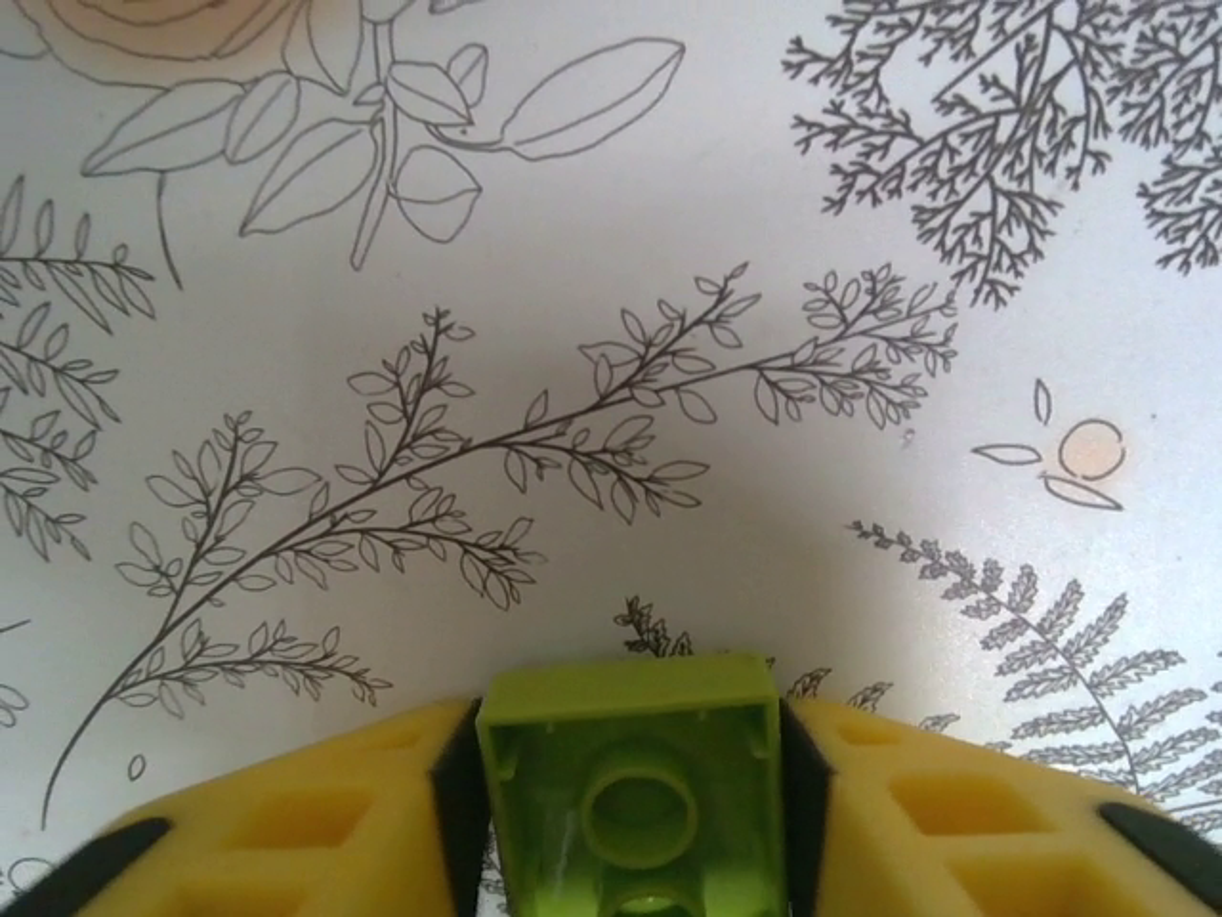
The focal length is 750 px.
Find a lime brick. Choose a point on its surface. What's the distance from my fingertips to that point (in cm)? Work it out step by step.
Where the fingertips would meet: pixel (631, 732), depth ≈ 9.4 cm
Lime brick: pixel (631, 765), depth ≈ 8.3 cm
Ahead = object depth - fingertip depth = 8.3 - 9.4 = -1.1 cm
Right of the fingertips ≈ 0.0 cm
Down from the fingertips ≈ 0.0 cm
Straight-line distance = √(ahead² + right² + down²) = √((-1.1)² + 0.0² + 0.0²) = 1.1 cm
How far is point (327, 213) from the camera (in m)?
0.080
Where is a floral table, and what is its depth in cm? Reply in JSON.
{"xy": [573, 249], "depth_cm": 8.0}
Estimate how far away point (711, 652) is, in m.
0.091
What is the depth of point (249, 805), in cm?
6.6
